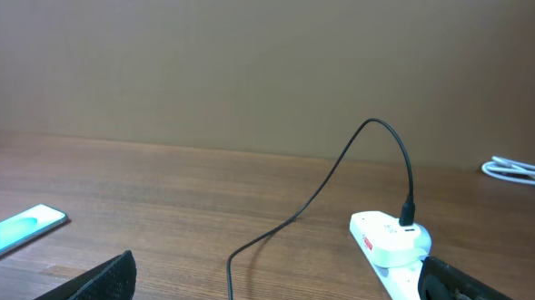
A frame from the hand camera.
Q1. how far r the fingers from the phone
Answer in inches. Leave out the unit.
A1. 17.6

